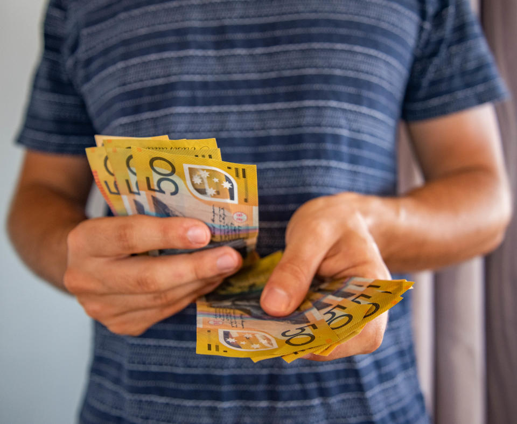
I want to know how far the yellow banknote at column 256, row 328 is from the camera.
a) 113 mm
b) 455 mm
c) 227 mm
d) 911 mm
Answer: c) 227 mm
